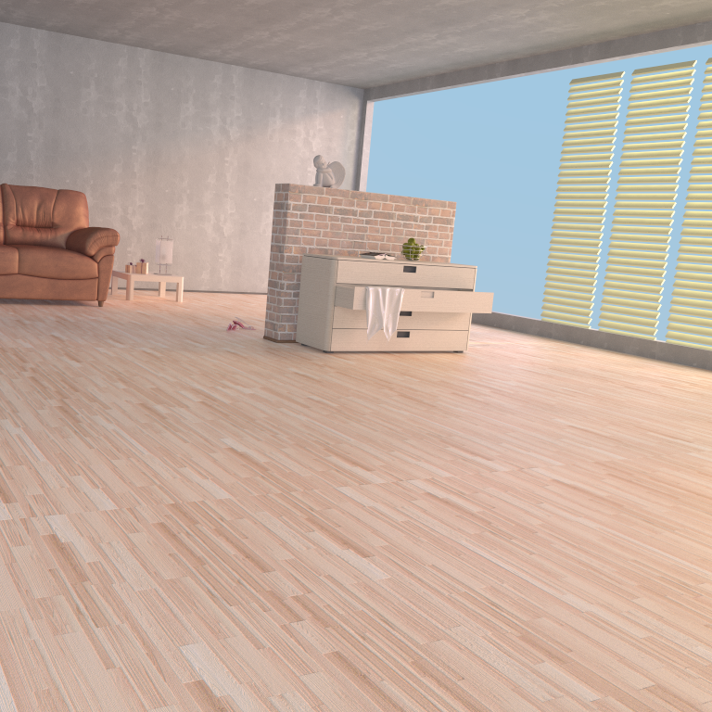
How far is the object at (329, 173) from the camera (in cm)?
561.0
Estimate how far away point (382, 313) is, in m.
5.069
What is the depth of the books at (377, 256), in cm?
547.5
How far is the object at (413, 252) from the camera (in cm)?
568.2
